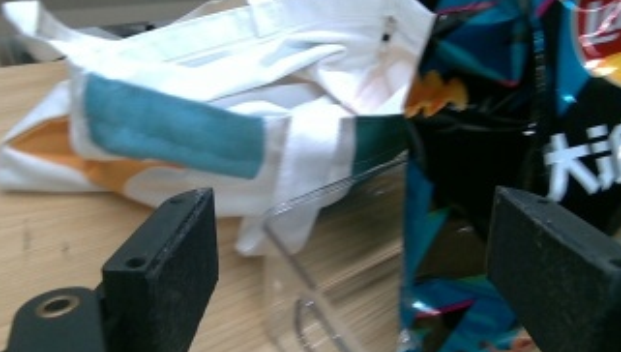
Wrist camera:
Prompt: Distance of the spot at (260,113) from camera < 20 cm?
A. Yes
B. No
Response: B

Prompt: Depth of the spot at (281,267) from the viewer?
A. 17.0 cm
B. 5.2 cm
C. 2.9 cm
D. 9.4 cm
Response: A

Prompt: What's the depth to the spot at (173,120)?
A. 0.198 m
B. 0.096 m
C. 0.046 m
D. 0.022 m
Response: A

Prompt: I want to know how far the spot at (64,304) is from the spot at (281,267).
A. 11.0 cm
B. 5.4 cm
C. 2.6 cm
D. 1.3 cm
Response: A

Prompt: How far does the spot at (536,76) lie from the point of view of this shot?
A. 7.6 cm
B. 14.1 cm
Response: B

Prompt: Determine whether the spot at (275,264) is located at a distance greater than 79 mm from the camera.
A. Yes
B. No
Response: A

